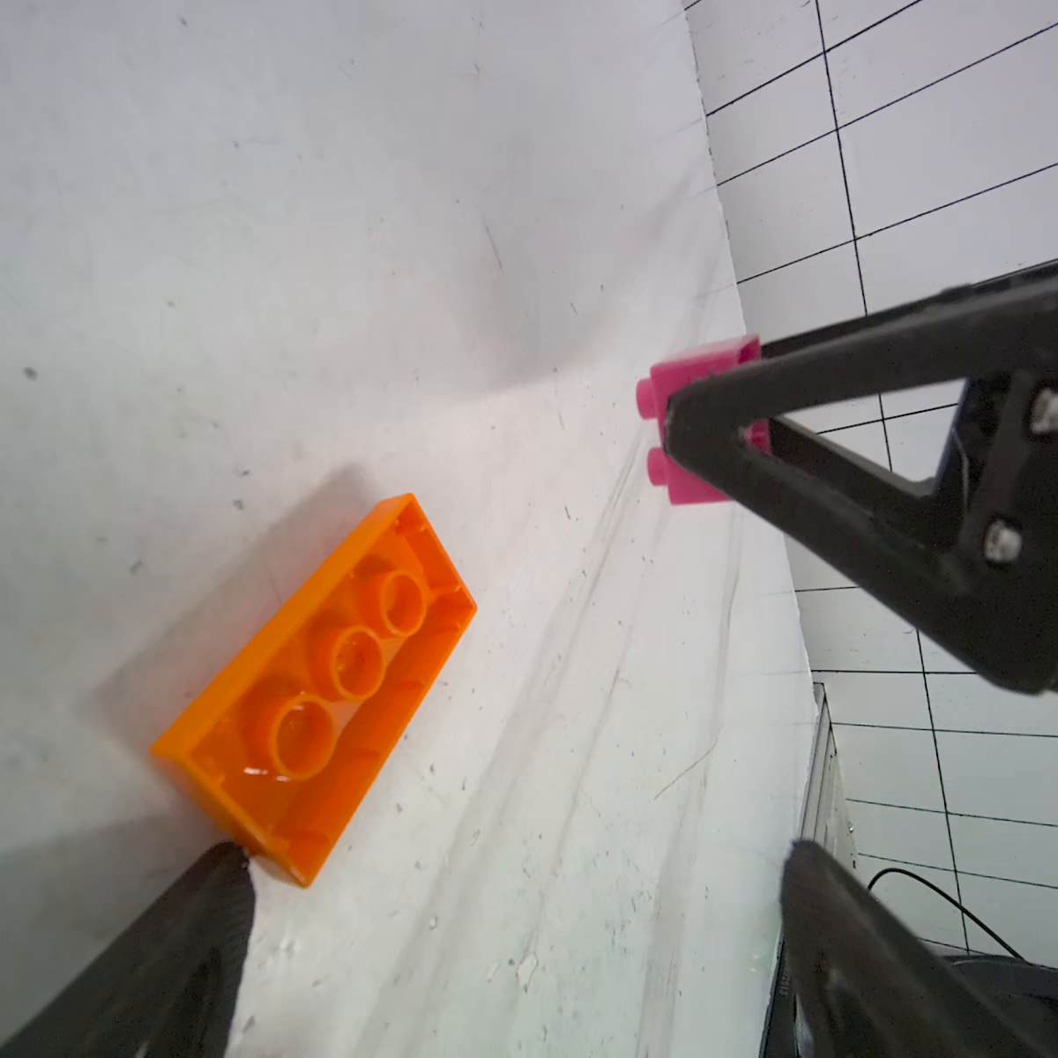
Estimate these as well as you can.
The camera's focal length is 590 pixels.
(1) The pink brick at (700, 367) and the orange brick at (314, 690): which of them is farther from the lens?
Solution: the pink brick
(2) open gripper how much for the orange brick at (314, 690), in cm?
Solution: 3.4 cm
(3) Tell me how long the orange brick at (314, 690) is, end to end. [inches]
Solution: 2.5 in
